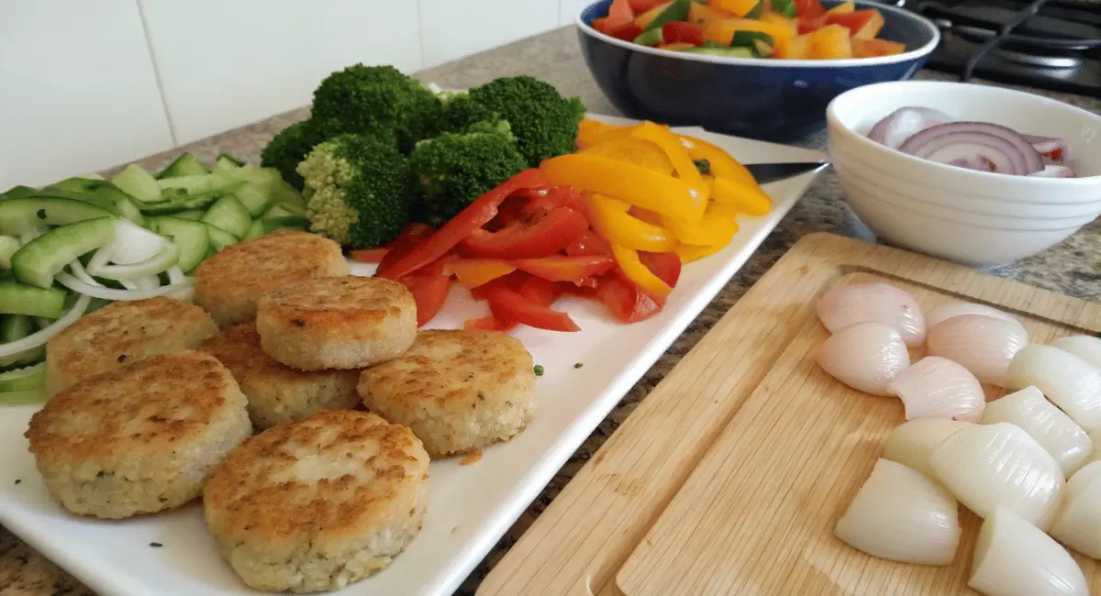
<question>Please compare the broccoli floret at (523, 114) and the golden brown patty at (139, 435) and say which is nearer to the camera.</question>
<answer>The golden brown patty</answer>
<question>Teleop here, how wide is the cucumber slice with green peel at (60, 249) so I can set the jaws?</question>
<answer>About 0.9 inches</answer>
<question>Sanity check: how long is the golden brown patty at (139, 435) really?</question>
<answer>About 2.4 inches</answer>
